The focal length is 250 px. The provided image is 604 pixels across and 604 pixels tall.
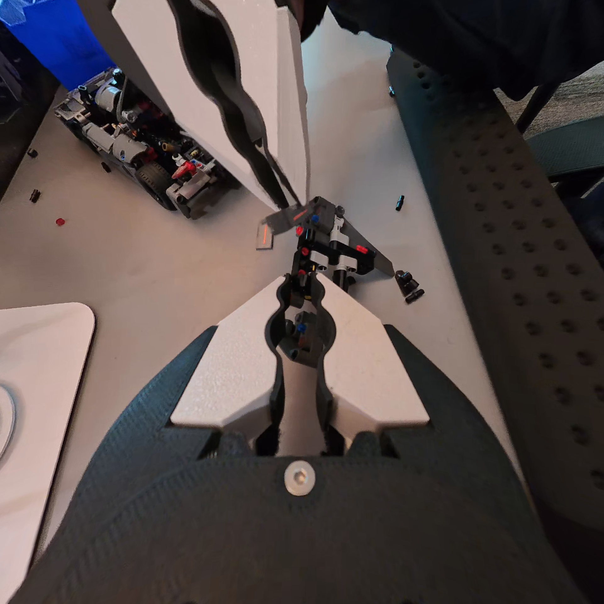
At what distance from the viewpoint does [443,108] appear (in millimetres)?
266

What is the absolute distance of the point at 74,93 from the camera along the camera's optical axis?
0.298 m

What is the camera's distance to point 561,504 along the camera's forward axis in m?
0.142

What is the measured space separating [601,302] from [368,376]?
0.709 ft

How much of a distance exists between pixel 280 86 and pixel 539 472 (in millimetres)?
243

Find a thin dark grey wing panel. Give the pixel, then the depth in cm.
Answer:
(284, 219), 11.6 cm

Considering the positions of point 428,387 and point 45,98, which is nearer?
point 428,387

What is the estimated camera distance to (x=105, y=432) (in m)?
0.198

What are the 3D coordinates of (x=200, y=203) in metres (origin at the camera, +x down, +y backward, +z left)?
(-0.109, -0.281, 0.112)

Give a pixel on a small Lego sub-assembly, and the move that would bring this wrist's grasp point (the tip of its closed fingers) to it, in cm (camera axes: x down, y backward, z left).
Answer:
[330, 248], offset (-2.1, -2.0, -1.9)

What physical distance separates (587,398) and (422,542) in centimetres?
19.4

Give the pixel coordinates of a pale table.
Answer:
(137, 261)

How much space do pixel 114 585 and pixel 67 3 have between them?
51.2 cm

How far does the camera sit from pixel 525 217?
0.208 meters

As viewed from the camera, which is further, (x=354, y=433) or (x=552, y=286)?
(x=552, y=286)

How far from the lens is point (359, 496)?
0.047 meters

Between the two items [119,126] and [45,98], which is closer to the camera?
[119,126]

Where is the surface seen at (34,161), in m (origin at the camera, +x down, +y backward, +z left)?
(-0.190, -0.341, 0.360)

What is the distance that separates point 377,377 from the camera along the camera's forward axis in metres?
0.074

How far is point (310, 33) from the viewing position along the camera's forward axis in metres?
0.122

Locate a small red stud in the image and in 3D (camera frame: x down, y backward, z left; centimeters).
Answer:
[60, 221], at (-9.1, -28.9, 27.6)
